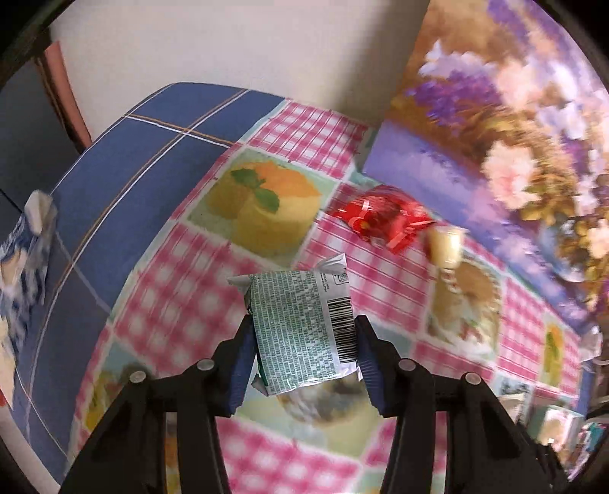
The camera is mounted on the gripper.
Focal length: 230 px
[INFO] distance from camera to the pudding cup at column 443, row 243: 19.1 centimetres.
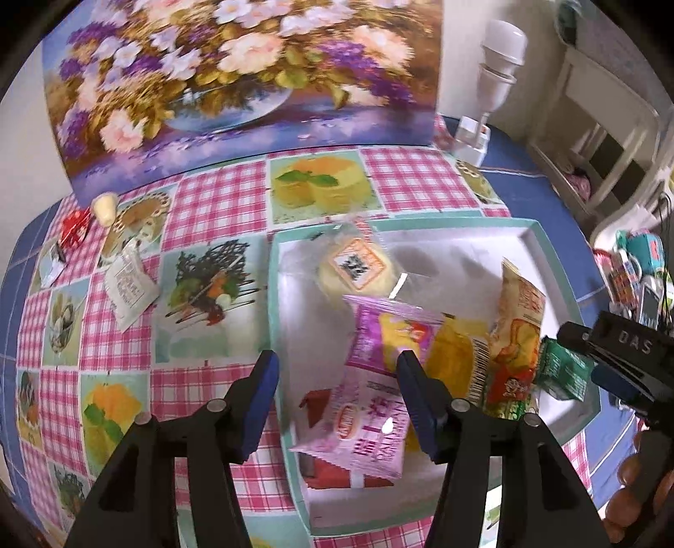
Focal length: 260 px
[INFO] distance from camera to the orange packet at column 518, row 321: 16.4 centimetres.
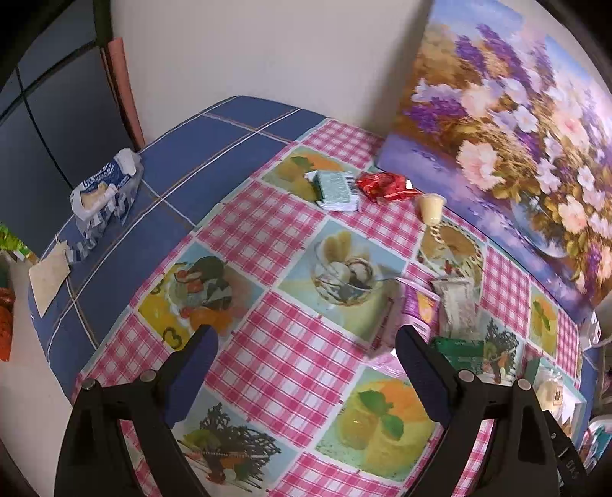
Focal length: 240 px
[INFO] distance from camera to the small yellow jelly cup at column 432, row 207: 28.8 centimetres.
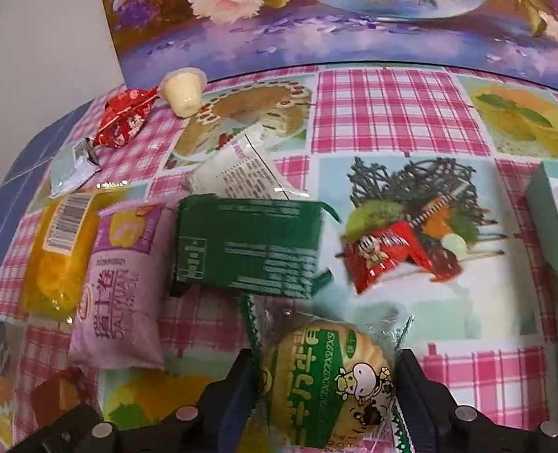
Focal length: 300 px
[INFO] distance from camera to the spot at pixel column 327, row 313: 13.2 centimetres.
